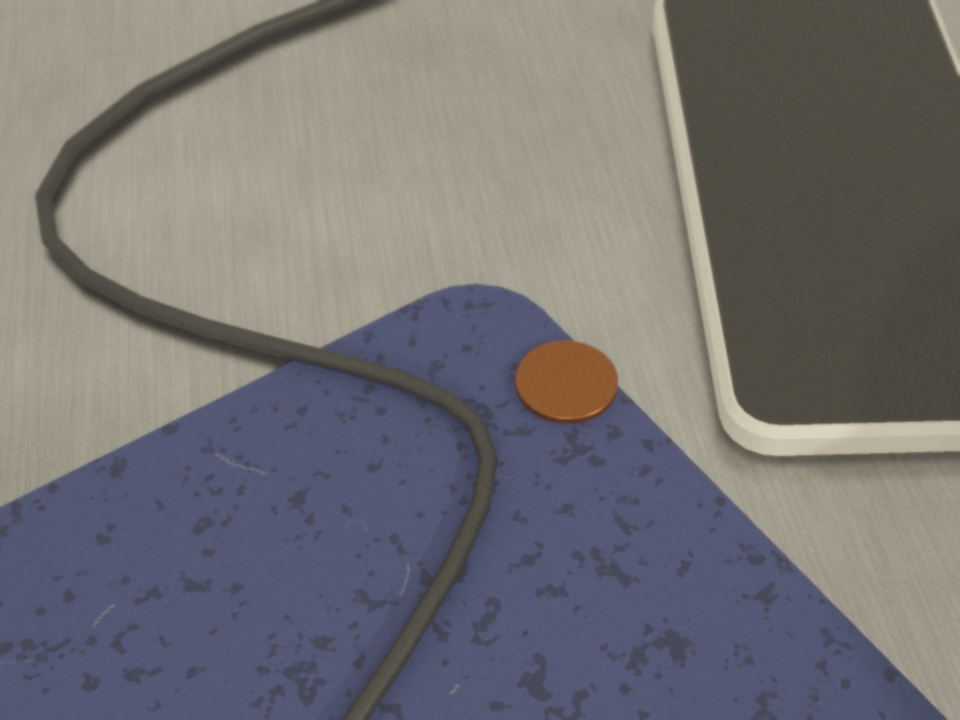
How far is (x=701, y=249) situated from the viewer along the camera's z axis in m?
0.287

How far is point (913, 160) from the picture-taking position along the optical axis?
0.992 feet

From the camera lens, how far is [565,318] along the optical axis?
0.285 meters

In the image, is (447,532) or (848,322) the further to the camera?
(848,322)

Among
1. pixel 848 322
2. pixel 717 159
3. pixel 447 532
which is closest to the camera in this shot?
pixel 447 532

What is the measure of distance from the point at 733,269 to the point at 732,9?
0.293 feet

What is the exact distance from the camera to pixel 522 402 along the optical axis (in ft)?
0.882

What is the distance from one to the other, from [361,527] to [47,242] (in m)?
0.101

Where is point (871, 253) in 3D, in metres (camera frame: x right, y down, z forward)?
(0.080, -0.022, 0.284)

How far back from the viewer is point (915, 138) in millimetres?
307

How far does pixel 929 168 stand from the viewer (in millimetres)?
301

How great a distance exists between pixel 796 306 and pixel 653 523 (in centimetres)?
5.6

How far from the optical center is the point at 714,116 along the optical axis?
31.3 centimetres

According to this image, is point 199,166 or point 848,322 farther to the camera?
point 199,166

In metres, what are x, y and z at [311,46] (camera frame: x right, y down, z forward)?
(-0.042, -0.078, 0.346)

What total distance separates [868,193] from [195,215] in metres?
0.146

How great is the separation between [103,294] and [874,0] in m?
0.197

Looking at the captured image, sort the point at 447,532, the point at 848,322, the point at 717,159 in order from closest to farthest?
1. the point at 447,532
2. the point at 848,322
3. the point at 717,159

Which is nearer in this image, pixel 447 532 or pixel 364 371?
pixel 447 532

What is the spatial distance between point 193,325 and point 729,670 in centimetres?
12.5

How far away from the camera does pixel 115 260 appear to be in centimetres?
29.8

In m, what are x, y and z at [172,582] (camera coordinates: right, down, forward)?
(-0.054, 0.039, 0.245)

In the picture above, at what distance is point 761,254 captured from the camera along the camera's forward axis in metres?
0.284
